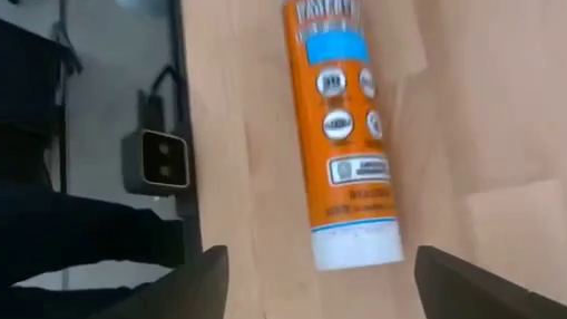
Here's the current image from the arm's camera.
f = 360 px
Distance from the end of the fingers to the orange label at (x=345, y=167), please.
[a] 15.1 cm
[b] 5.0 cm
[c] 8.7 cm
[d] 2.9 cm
[c] 8.7 cm
